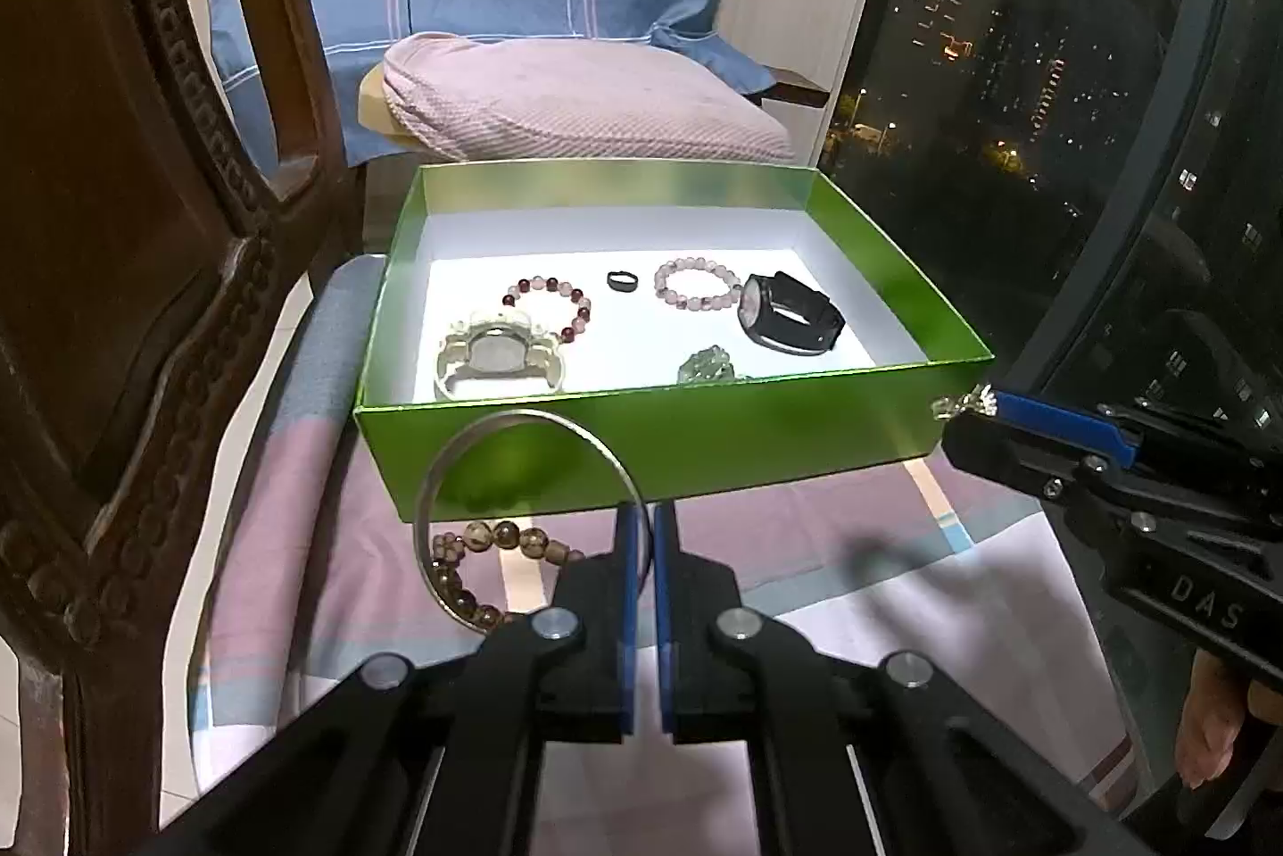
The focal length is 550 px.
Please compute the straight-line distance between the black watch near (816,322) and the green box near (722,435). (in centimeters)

I'd say 15.9 cm.

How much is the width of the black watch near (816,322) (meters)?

Something like 0.064 m.

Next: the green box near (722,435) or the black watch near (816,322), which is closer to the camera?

Closer: the green box

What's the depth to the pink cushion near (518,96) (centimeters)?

Somewhere near 38.9 cm.

